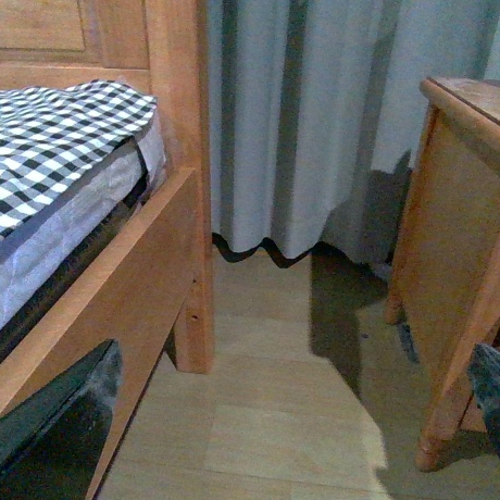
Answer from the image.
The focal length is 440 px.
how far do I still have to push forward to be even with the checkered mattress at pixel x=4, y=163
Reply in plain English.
The gripper's remaining advance to be level with the checkered mattress at pixel x=4, y=163 is 8.1 inches.
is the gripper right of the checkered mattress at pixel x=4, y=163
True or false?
True.
